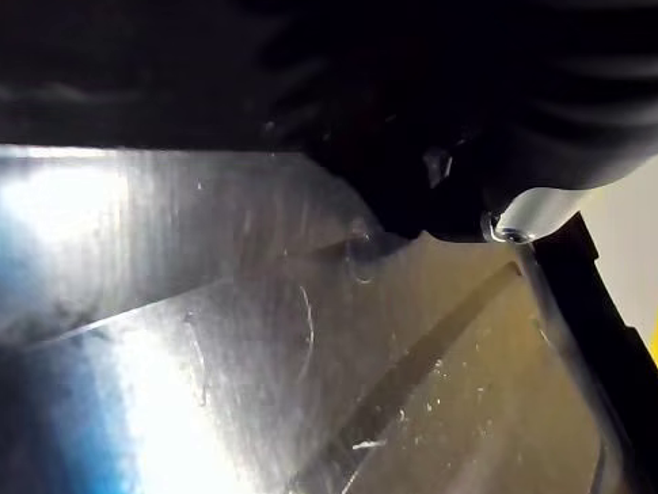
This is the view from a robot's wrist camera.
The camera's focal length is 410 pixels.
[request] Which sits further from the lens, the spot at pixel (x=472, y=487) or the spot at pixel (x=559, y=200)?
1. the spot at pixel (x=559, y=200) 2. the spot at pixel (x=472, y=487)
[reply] 2. the spot at pixel (x=472, y=487)
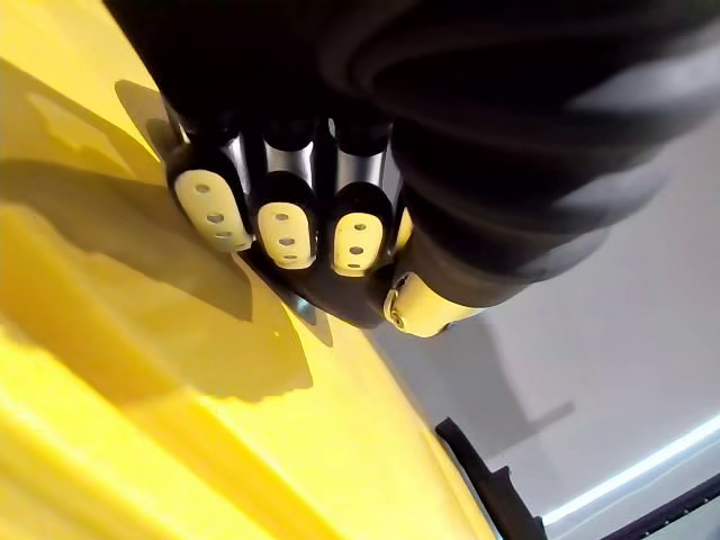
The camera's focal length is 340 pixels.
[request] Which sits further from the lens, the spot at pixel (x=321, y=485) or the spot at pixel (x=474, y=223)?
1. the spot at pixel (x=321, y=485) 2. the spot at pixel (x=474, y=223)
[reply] 1. the spot at pixel (x=321, y=485)
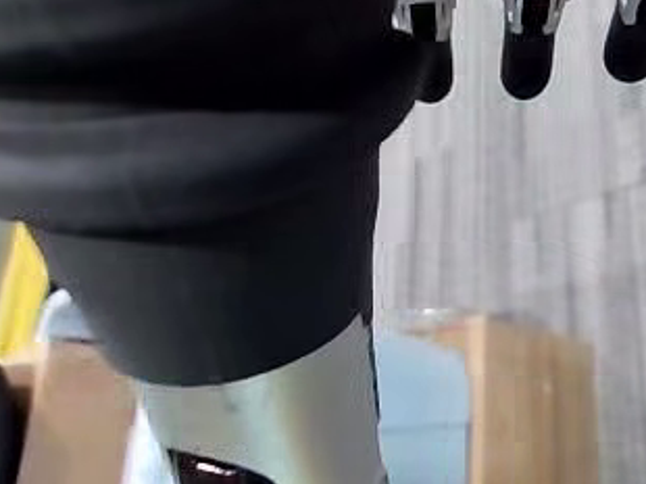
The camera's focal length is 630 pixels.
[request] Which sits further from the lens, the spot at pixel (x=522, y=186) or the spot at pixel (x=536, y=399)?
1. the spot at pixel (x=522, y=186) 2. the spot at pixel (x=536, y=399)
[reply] 1. the spot at pixel (x=522, y=186)
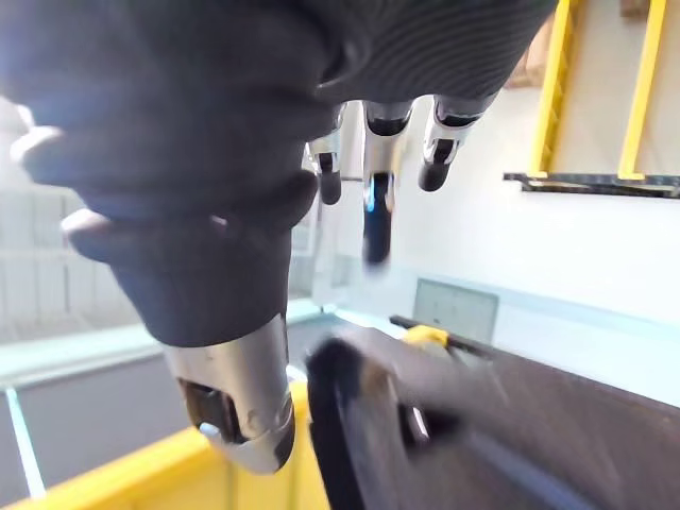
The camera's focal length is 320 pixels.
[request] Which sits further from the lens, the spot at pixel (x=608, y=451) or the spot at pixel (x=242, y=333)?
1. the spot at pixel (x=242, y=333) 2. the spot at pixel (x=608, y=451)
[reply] 2. the spot at pixel (x=608, y=451)
